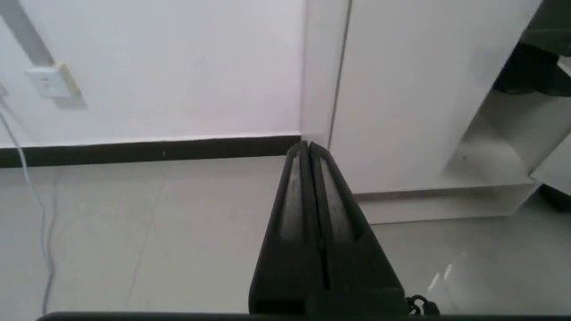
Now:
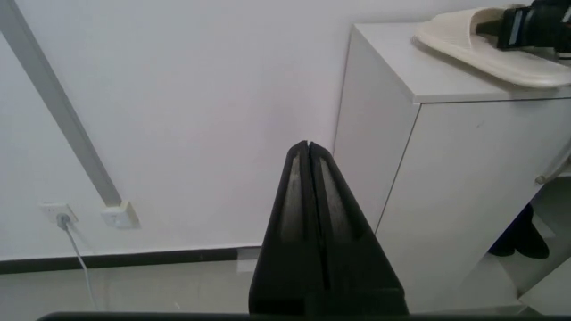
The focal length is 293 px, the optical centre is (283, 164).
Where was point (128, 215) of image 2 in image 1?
[66, 82]
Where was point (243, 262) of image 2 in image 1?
[213, 162]
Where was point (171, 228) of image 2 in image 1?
[122, 109]
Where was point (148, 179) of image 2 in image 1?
[81, 25]
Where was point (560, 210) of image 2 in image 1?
out of view
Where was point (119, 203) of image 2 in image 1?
[50, 63]
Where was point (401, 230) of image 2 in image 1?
out of view
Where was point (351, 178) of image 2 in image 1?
out of view
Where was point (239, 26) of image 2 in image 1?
out of view
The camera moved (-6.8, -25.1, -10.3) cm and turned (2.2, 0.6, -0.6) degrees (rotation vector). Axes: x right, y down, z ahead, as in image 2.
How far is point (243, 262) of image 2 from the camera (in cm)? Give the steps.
In image 1: (213, 162)
Lens distortion: small
Corrected for the turn = (213, 162) rotated by (-2.2, -0.6, 0.6) degrees = (210, 173)
Disparity in y = 173 - 262 = -89 px
Pixels from centre = 173 - 164 = 9 px
Depth = (focal length · move down - pixels from centre · move ahead) / disparity = (293 · (-25.1) - 9 · (-10.3)) / (-89) = (-7354.3 - (-92.7)) / (-89) = -7261.6 / (-89) = 81.6 cm
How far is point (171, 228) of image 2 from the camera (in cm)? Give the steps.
In image 1: (122, 109)
Lens distortion: small
Corrected for the turn = (122, 109) rotated by (-2.2, -0.6, 0.6) degrees = (120, 119)
Disparity in y = 119 - 228 = -109 px
Pixels from centre = 119 - 164 = -45 px
Depth = (focal length · move down - pixels from centre · move ahead) / disparity = (293 · (-25.1) - (-45) · (-10.3)) / (-109) = (-7354.3 - 463.5) / (-109) = -7817.8 / (-109) = 71.7 cm
